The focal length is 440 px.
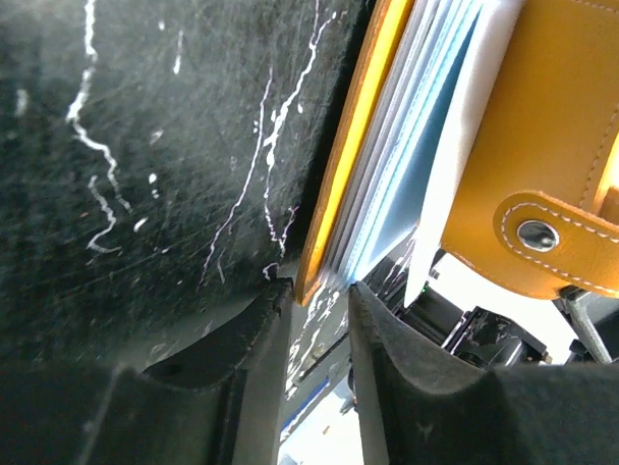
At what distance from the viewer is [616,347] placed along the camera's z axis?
0.626 feet

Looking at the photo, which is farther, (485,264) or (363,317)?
(485,264)

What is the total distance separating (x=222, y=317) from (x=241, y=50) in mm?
80

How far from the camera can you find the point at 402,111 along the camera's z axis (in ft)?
0.35

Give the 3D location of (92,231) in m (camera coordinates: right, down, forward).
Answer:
(-0.033, 0.000, 0.069)

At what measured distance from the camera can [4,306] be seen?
63 mm

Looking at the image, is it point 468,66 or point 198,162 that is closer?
point 198,162

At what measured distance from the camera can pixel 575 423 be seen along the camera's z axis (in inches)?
1.20

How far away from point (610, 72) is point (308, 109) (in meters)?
0.08

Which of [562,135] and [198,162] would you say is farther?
[562,135]

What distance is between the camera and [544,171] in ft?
0.42

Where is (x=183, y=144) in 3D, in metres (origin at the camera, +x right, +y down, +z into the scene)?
(-0.021, -0.014, 0.073)

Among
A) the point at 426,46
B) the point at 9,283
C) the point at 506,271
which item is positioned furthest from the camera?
the point at 506,271

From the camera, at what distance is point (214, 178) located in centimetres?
8.6

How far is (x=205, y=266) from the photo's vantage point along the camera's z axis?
103 millimetres

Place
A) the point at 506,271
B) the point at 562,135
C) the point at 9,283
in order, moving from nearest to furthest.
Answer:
1. the point at 9,283
2. the point at 562,135
3. the point at 506,271

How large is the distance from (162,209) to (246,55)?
0.099ft

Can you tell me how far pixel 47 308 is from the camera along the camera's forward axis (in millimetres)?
71

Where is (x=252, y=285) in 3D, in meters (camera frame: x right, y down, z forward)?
(-0.017, 0.016, 0.131)

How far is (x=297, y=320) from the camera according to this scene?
192 millimetres

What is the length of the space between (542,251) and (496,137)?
1.52 inches

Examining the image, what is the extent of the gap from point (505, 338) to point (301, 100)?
425 millimetres

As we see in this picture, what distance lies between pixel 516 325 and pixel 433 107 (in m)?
0.40
